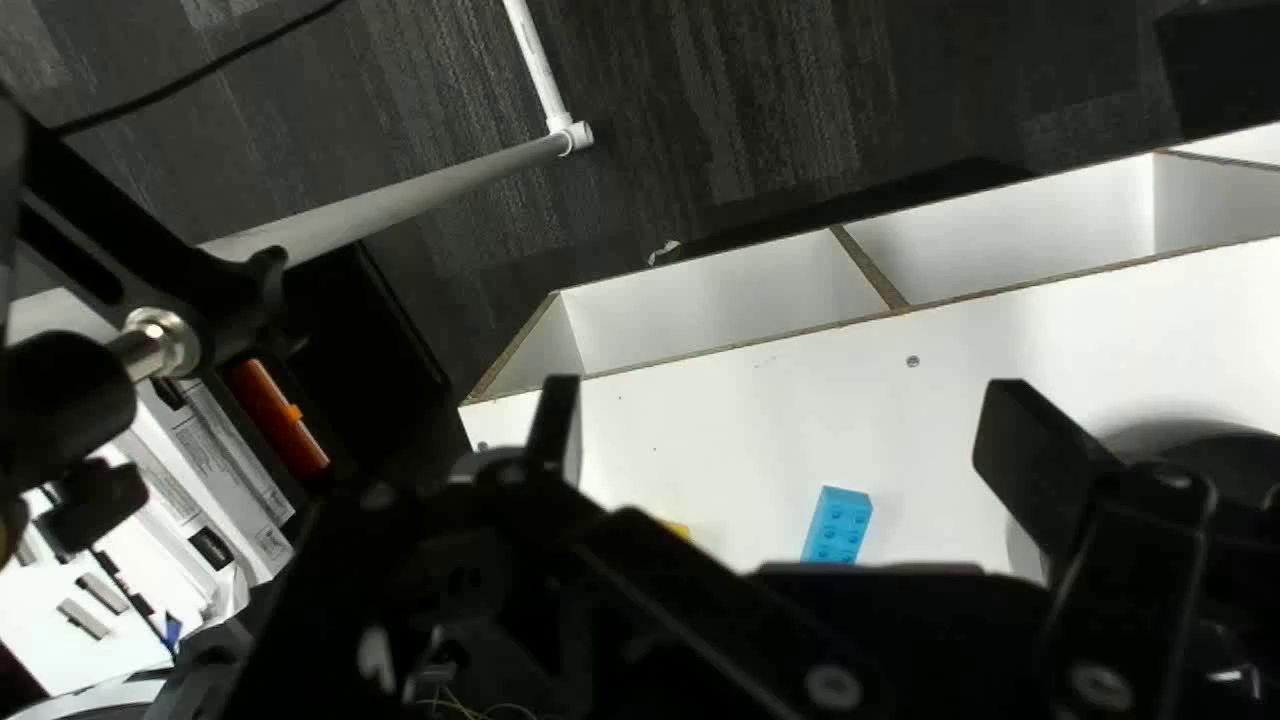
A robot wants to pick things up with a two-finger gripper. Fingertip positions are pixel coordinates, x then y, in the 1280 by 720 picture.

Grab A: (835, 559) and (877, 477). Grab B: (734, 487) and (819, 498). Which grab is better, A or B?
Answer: A

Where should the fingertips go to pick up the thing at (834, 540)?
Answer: [[798, 512], [872, 529]]

